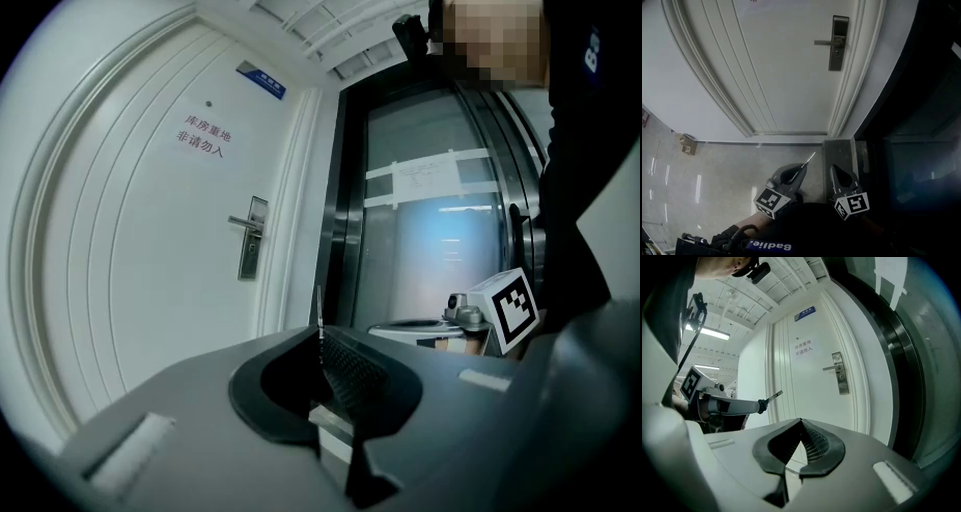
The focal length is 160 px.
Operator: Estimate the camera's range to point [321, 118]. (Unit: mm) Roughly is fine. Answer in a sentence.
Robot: From the viewpoint of this photo, point [321, 118] is 796 mm away.
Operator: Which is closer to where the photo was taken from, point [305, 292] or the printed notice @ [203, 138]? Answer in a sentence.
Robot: Between the printed notice @ [203, 138] and point [305, 292], the nearer to the camera turns out to be the printed notice @ [203, 138].
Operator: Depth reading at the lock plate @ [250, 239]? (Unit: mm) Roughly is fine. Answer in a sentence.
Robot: In this image, the depth of the lock plate @ [250, 239] is roughly 563 mm.
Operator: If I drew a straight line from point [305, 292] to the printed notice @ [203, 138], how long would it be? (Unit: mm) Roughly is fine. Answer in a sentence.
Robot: The segment joining point [305, 292] and the printed notice @ [203, 138] has a length of 771 mm.
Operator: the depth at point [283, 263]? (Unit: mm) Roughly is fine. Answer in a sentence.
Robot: By my estimate, point [283, 263] is 634 mm from the camera.
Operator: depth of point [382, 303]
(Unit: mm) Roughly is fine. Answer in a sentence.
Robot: Point [382, 303] lies at roughly 694 mm from the camera.
